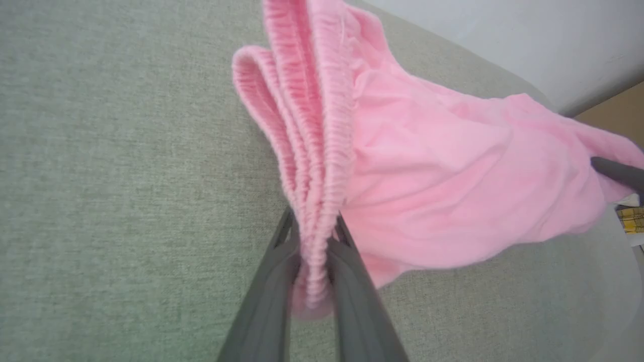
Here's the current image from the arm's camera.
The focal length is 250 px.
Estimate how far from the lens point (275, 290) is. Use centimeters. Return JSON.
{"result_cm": 6.1}
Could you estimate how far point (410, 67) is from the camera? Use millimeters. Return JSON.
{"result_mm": 269}
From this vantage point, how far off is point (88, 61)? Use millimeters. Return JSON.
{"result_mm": 128}
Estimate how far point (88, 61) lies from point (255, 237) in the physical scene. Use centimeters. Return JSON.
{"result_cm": 13.1}
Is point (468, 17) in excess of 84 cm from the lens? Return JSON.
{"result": false}
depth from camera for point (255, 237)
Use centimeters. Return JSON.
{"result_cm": 12.7}
